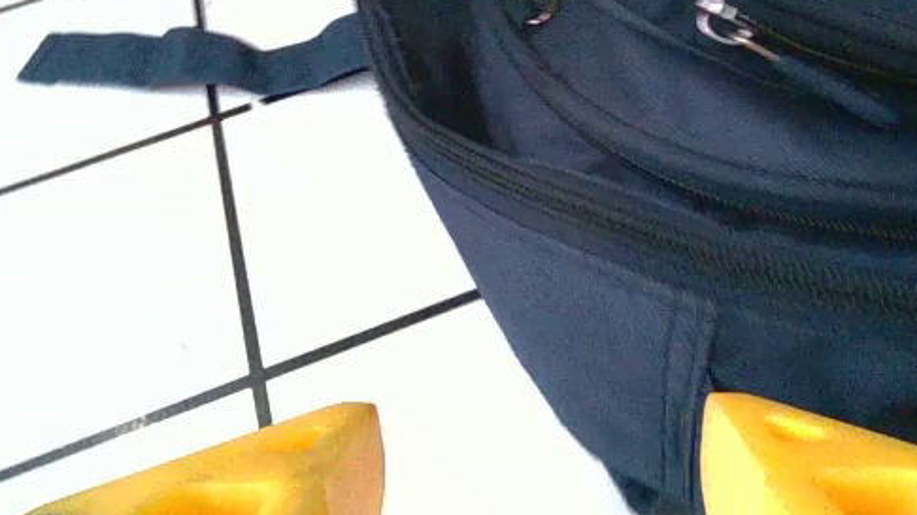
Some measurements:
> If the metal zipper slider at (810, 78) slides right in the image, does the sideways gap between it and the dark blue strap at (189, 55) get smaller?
no
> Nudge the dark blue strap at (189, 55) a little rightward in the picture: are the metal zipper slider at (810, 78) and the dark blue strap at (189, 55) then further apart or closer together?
closer together
